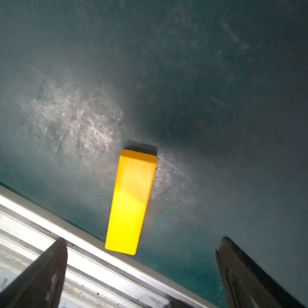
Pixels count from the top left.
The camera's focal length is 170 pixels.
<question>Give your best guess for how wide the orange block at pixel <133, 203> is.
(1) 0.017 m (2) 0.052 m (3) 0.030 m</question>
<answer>(3) 0.030 m</answer>
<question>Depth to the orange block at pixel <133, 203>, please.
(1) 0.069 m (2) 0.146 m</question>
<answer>(2) 0.146 m</answer>
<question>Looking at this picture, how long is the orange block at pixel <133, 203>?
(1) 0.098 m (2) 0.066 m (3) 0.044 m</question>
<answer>(1) 0.098 m</answer>
